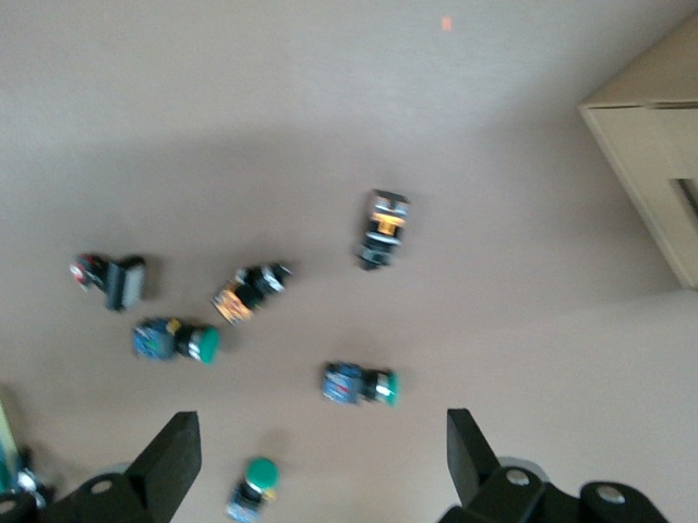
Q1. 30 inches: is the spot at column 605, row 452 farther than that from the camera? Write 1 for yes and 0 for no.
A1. 0

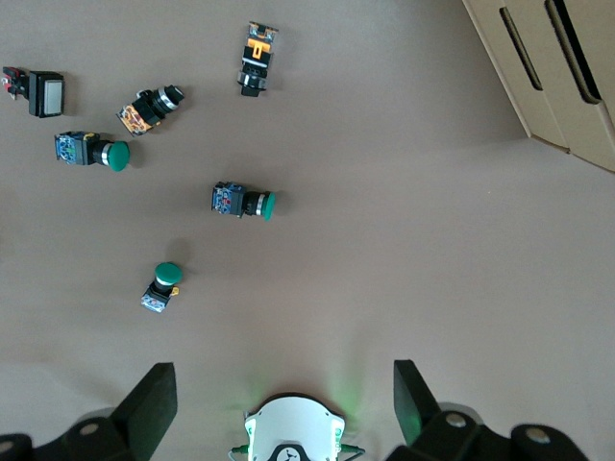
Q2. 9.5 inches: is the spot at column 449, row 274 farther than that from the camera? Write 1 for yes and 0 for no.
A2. 1

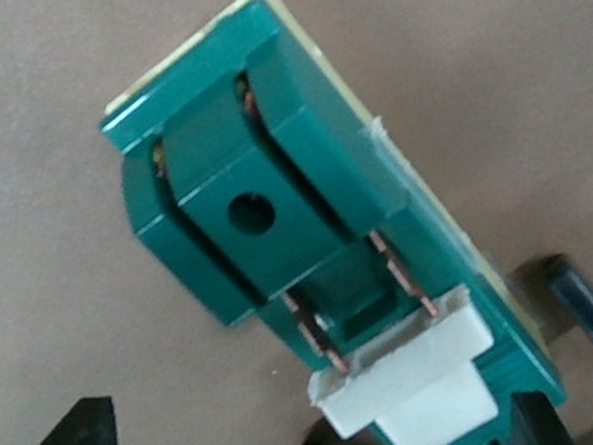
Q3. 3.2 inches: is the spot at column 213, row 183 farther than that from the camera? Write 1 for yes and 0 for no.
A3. 1

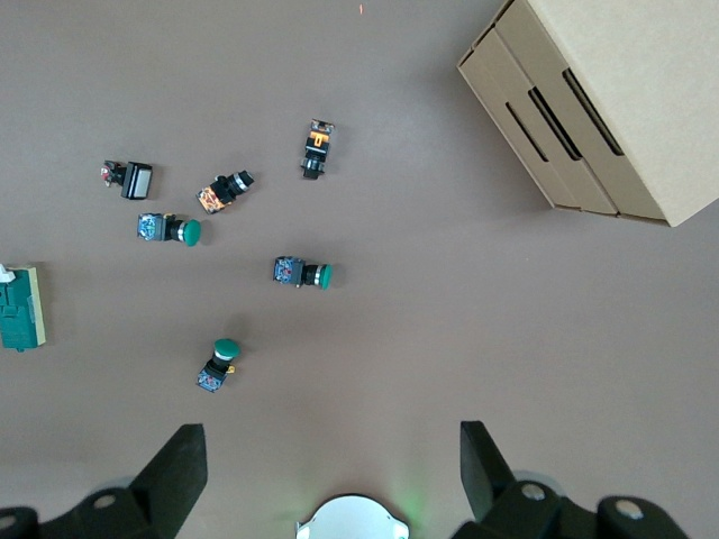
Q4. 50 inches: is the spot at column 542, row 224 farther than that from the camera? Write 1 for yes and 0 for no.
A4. 0

